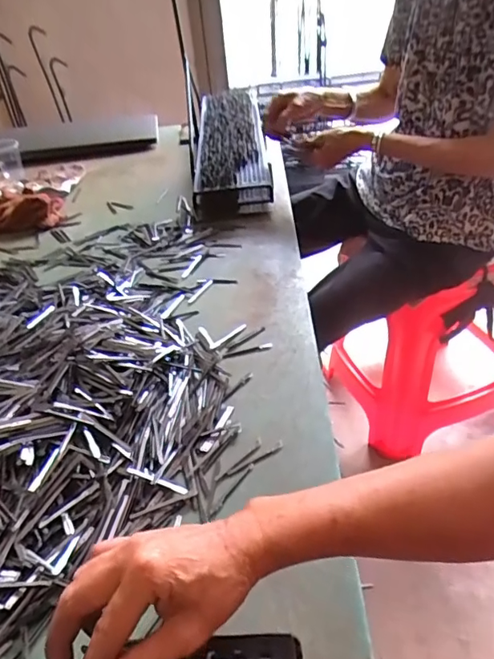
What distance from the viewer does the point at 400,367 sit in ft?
3.82

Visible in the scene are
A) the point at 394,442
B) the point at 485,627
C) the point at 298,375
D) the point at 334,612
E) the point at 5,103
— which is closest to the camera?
the point at 334,612

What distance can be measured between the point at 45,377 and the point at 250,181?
1.806 feet

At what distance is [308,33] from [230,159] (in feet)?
5.79

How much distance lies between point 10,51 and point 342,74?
1.41 m

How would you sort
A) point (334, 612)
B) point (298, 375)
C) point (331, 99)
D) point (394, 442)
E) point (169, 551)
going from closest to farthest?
point (169, 551) < point (334, 612) < point (298, 375) < point (331, 99) < point (394, 442)

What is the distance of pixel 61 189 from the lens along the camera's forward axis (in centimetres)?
115.6

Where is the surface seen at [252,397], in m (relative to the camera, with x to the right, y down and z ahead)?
(0.006, 0.081, 0.609)

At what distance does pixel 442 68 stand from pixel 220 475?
777 millimetres

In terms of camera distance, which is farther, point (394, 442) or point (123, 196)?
point (394, 442)

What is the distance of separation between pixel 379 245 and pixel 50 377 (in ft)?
2.15

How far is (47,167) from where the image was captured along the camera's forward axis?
1.26 meters

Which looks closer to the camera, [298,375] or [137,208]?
[298,375]

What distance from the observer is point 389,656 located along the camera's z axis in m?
0.89

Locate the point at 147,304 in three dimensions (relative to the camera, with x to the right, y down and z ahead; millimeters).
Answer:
(-151, -39, 774)

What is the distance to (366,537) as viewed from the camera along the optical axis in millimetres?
332

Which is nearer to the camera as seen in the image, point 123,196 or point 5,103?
point 123,196

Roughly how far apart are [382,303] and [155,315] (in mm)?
424

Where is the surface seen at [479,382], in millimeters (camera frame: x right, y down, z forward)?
(653, 148, 1426)

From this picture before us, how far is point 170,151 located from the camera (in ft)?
4.29

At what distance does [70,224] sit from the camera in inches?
40.93

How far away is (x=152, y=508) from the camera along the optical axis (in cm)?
49.4

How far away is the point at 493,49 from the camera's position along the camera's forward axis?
77.6 centimetres
